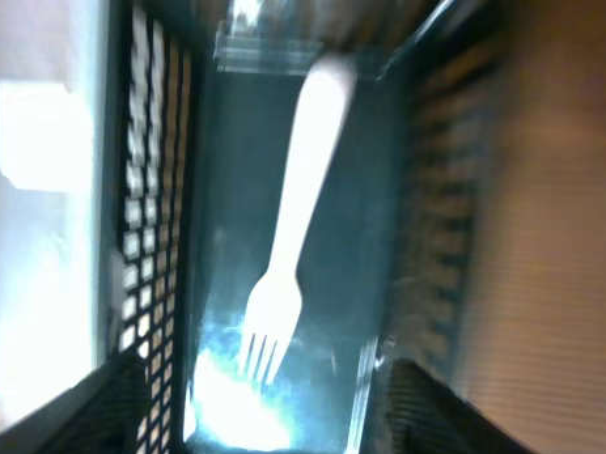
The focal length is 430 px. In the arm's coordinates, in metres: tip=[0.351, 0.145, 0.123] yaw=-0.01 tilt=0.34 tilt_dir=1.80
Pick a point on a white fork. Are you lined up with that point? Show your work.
White fork: at (275, 301)
Where the gripper would land: (286, 275)
Offset right in the picture ~ -0.006 m
Offset up in the picture ~ -0.014 m
Picture right, in the arm's axes = (cos(yaw), sin(yaw)) = (cos(-0.01), sin(-0.01)) = (1.000, -0.010)
Picture up, in the arm's axes = (-sin(yaw), cos(yaw)) = (0.010, 1.000)
Move = offset right * picture right + offset up * picture up = -0.006 * (1.000, -0.010) + (-0.014) * (0.010, 1.000) = (-0.006, -0.014) m
New position = tip + move = (0.351, 0.145) + (-0.006, -0.014) = (0.345, 0.131) m
Length of the move = sqrt((-0.006)**2 + (-0.014)**2) = 0.015 m
Lined up (within 0.02 m)? 0.015 < 0.02, so yes
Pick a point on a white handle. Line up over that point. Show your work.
White handle: at (325, 97)
Where the gripper would land: (286, 275)
Offset right in the picture ~ 0.018 m
Offset up in the picture ~ 0.091 m
Picture right, in the arm's axes = (cos(yaw), sin(yaw)) = (cos(-0.01), sin(-0.01)) = (1.000, -0.010)
Picture up, in the arm's axes = (-sin(yaw), cos(yaw)) = (0.010, 1.000)
Move = offset right * picture right + offset up * picture up = 0.018 * (1.000, -0.010) + 0.091 * (0.010, 1.000) = (0.019, 0.091) m
New position = tip + move = (0.351, 0.145) + (0.019, 0.091) = (0.370, 0.236) m
Length of the move = sqrt(0.019**2 + 0.091**2) = 0.093 m
Lined up before the move (within 0.02 m)? 0.093 >= 0.02, so no
